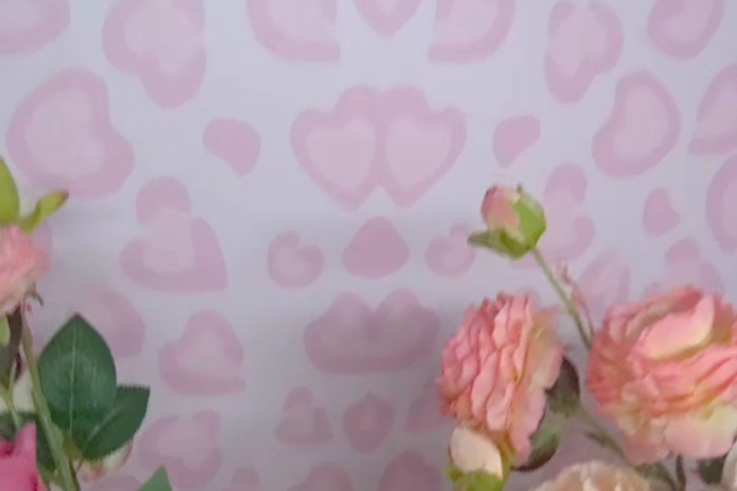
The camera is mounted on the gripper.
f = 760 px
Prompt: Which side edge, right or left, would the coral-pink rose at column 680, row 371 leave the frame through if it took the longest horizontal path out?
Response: left

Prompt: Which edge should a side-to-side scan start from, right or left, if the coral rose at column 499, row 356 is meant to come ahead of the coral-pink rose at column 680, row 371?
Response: left

